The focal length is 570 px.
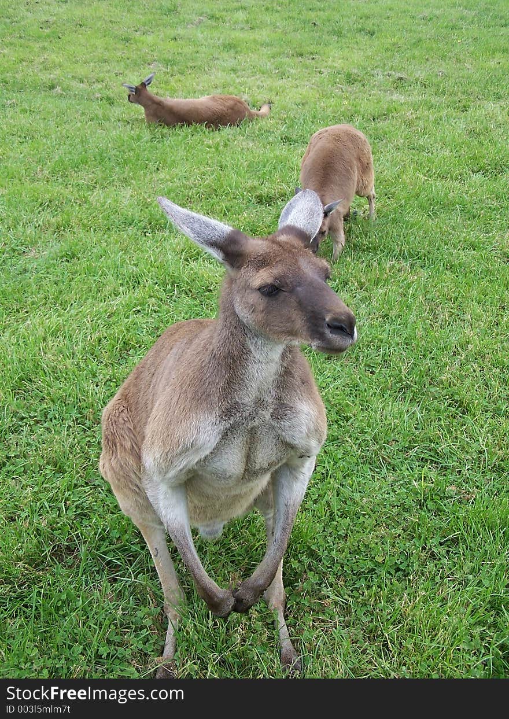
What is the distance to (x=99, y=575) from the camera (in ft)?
9.01

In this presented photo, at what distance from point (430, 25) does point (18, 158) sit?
932cm

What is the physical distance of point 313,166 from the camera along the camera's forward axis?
5.30 metres

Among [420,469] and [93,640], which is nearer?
[93,640]

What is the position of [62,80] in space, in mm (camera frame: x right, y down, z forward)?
(-3174, -4601, 9430)

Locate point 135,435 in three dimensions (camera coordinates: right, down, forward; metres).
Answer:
(-0.53, 0.34, 2.55)

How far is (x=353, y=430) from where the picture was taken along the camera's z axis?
11.2 feet

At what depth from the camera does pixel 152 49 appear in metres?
11.0

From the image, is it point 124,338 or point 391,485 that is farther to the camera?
point 124,338

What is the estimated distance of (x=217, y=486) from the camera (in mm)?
2275

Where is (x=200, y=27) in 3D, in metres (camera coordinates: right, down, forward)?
(-1.12, -6.97, 11.99)

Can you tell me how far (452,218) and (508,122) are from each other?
3235 mm

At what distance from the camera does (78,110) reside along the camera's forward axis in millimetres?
8289

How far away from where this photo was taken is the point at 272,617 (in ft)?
8.29

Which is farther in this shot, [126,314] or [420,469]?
[126,314]

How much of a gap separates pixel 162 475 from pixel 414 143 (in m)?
6.22

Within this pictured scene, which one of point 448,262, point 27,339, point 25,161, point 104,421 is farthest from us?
point 25,161

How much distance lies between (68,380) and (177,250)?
1786 mm

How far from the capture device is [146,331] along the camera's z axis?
4219mm

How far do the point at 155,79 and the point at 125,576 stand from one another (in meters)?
9.24

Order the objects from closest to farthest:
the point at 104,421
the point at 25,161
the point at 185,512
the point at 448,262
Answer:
the point at 185,512 → the point at 104,421 → the point at 448,262 → the point at 25,161

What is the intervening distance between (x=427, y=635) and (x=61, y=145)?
6712 millimetres

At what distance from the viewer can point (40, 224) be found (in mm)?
5477
